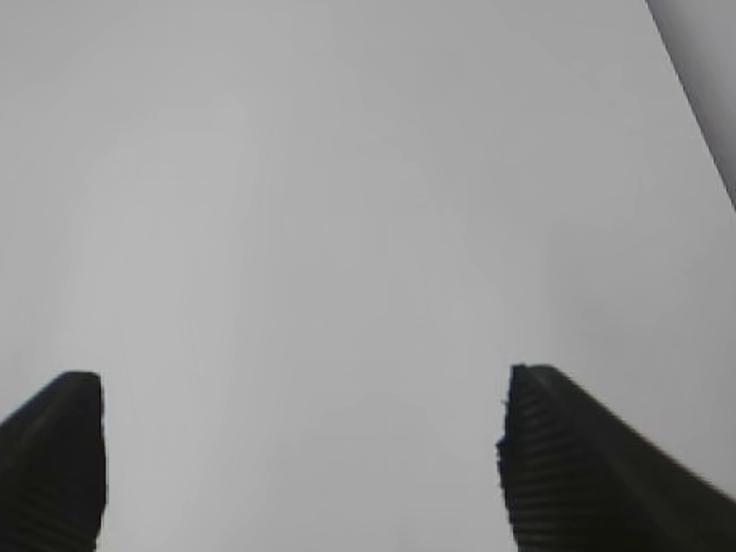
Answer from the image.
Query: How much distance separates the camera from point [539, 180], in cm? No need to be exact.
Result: Around 49 cm.
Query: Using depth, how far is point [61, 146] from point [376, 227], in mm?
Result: Around 186 mm.
